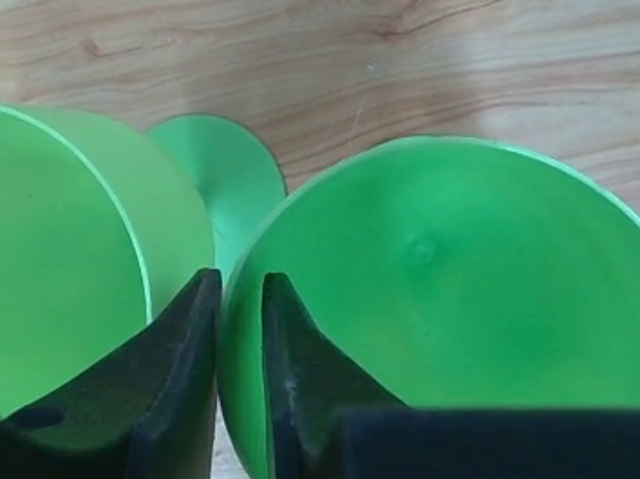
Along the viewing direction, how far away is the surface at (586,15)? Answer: 266 mm from the camera.
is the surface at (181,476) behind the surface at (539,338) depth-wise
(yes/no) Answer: no
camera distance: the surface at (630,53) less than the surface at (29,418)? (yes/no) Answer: no
